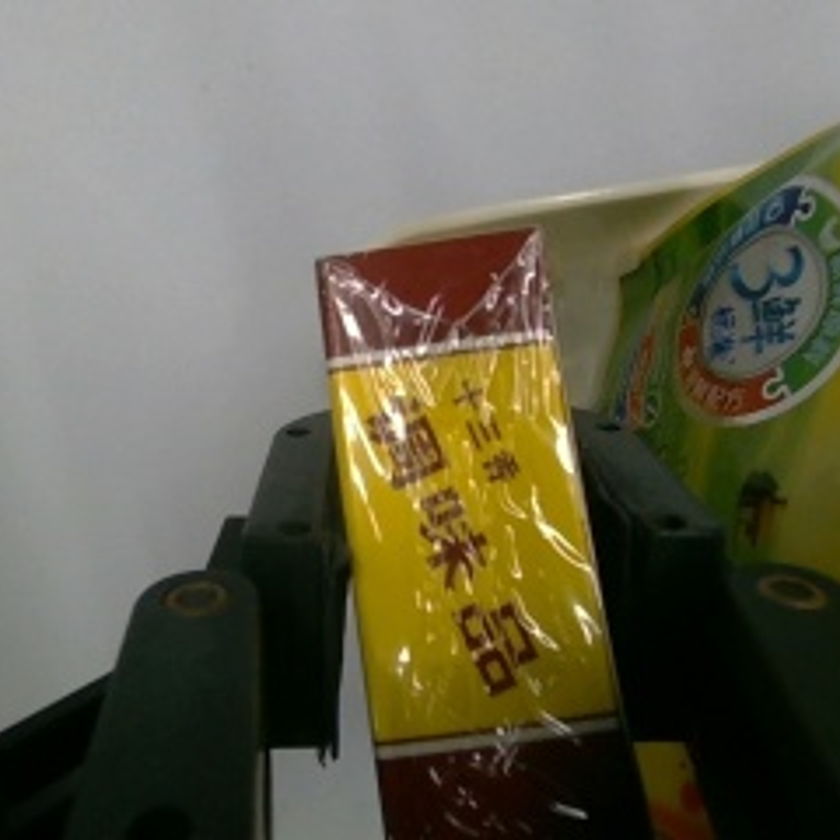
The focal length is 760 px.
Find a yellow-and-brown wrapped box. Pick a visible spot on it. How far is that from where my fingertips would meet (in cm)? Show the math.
Where the fingertips would meet: at (440, 464), depth ≈ 11.2 cm
Yellow-and-brown wrapped box: at (463, 526), depth ≈ 7.8 cm
Forward = object depth − fingertip depth = 7.8 − 11.2 = -3.4 cm
Right of the fingertips ≈ 0.0 cm
Down from the fingertips ≈ 0.4 cm
Distance = √(forward² + right² + down²) = √((-3.4)² + 0.0² + 0.4²) = 3.4 cm
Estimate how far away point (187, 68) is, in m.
0.201
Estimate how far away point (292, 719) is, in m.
0.076
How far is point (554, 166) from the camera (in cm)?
21.3
